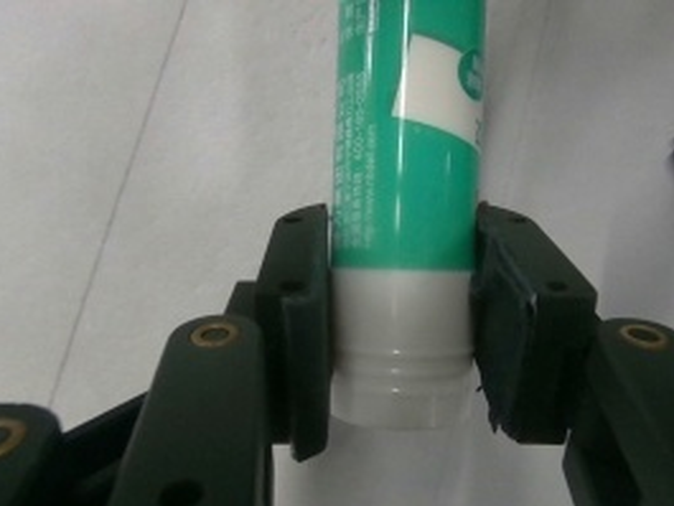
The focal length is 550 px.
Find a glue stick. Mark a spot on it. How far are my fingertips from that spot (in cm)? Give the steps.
Where the fingertips would meet: pixel (385, 281), depth ≈ 10.8 cm
Glue stick: pixel (410, 41), depth ≈ 7.6 cm
Ahead = object depth − fingertip depth = 7.6 − 10.8 = -3.2 cm
Right of the fingertips ≈ 0.2 cm
Down from the fingertips ≈ -3.2 cm
Total distance = √(ahead² + right² + down²) = √((-3.2)² + 0.2² + (-3.2)²) = 4.5 cm
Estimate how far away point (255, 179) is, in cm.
13.7
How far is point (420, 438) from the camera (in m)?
0.131
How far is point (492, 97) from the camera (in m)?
0.144
